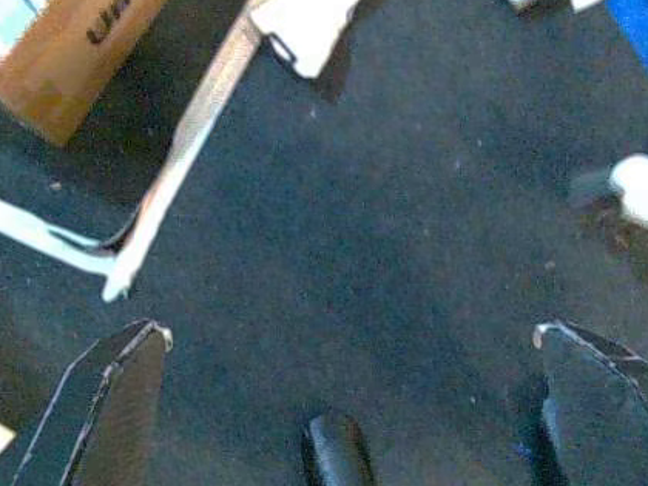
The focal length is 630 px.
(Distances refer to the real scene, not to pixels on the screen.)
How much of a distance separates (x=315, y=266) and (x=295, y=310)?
53 millimetres

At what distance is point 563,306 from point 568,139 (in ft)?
0.622

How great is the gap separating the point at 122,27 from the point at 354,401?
45.4cm

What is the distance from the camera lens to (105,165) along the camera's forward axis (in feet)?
2.187

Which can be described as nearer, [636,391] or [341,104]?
[636,391]

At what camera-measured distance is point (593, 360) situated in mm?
97

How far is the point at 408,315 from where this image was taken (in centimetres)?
68.0

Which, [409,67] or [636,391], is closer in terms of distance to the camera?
[636,391]

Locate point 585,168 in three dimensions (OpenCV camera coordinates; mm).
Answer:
(297, -84, 717)

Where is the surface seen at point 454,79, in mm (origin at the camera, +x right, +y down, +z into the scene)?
(146, -185, 715)

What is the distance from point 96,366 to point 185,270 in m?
0.588

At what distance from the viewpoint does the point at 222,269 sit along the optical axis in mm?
665

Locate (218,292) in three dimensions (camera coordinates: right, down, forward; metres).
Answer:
(-0.113, 0.053, 0.662)

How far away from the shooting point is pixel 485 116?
713mm

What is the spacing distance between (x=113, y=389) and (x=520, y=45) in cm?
73.5

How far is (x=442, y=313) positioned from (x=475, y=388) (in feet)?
0.290

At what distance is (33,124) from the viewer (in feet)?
1.929

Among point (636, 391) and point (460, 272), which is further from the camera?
point (460, 272)

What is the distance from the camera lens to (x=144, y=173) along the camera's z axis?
2.196 ft

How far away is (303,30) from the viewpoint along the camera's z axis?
0.679 meters

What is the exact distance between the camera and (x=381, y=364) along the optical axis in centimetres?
67.1
